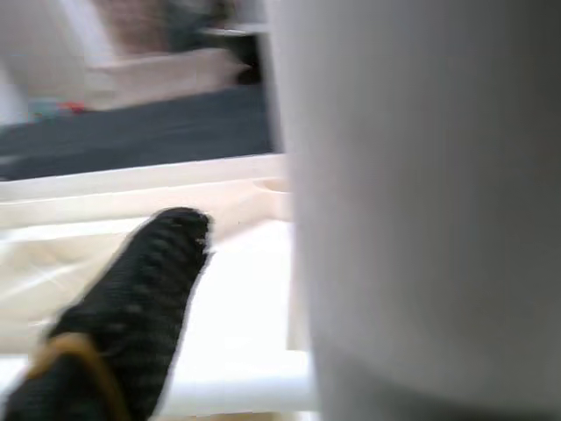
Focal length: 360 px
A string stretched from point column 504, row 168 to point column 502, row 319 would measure 1.3 inches.
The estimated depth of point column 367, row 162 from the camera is 2.6 inches.
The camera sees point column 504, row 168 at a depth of 2.4 inches.
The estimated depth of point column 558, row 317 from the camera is 2.7 inches.
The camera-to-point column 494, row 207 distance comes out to 2.5 inches.
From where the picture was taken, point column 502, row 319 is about 2.8 inches away.
